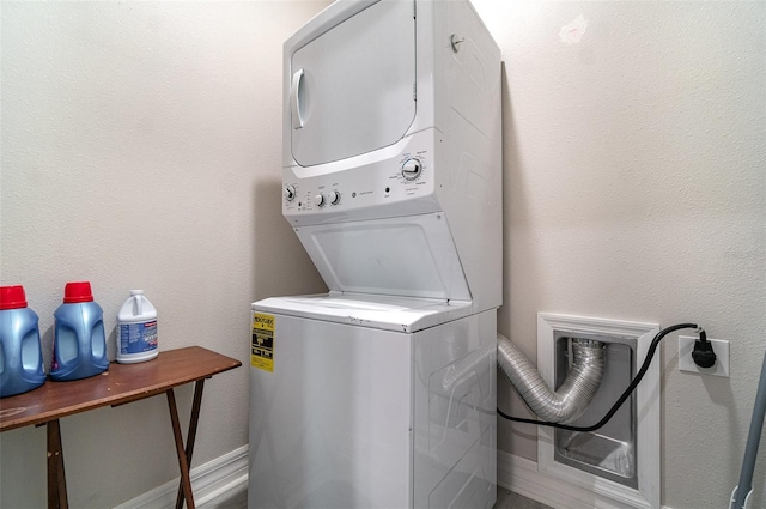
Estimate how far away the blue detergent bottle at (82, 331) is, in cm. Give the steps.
Endpoints: (79, 281), (78, 380)
True size ≈ 30.3 cm
Size in the image = √((79 − 78)² + (380 − 281)²) = 99 px
Focal length ≈ 320 px
Distance from the camera = focal length × true size ÷ size in the image = 320 × 30.3 ÷ 99 = 97.9 cm
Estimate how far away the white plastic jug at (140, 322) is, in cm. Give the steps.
Endpoints: (137, 289), (137, 363)
True size ≈ 25.9 cm
Size in the image = 363 − 289 = 74 px
Distance from the camera = focal length × true size ÷ size in the image = 320 × 25.9 ÷ 74 = 112.0 cm
